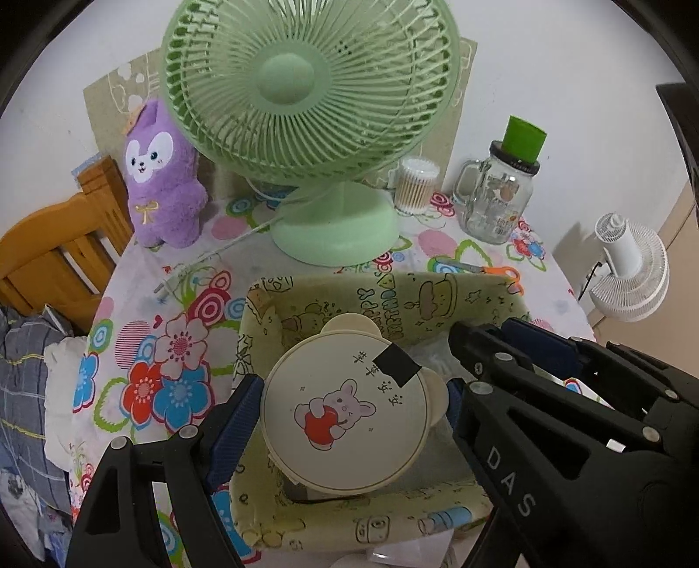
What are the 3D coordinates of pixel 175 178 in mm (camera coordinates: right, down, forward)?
(-220, -158, 254)

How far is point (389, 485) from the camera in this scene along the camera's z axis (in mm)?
174

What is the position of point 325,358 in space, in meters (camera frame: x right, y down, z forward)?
(-0.012, 0.023, 0.116)

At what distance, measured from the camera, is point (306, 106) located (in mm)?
127

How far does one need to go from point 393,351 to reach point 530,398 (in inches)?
2.49

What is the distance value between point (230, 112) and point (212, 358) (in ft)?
0.70

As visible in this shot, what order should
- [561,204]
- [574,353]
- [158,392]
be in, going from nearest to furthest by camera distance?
[574,353]
[158,392]
[561,204]

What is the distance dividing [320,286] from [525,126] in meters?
0.30

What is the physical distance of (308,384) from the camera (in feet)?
0.36

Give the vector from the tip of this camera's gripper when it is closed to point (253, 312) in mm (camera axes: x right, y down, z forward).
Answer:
(-60, -31, 24)

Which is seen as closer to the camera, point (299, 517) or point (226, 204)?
point (299, 517)

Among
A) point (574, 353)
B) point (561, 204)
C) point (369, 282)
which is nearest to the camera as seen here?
point (574, 353)

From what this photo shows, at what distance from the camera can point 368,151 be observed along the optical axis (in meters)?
0.17

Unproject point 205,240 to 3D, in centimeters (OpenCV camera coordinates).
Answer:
(-20.3, -9.0, 32.5)

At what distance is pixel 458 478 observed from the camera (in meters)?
0.18

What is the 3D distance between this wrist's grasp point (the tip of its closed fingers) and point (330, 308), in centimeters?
6.8

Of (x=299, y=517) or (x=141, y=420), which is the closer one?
(x=299, y=517)

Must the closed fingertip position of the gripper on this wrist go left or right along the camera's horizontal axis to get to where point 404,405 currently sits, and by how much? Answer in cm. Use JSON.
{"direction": "right", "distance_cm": 2.2}

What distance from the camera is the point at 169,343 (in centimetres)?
23.7

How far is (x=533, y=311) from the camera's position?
287 millimetres

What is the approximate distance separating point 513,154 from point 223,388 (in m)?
0.41

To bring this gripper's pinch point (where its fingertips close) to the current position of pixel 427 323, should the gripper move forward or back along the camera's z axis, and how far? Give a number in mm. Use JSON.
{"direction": "forward", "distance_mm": 81}

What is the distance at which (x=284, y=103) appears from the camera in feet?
0.41

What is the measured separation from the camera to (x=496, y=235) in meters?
0.33

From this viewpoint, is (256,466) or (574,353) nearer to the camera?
(574,353)

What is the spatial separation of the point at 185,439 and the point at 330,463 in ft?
0.19

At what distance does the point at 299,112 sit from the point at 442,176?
353mm
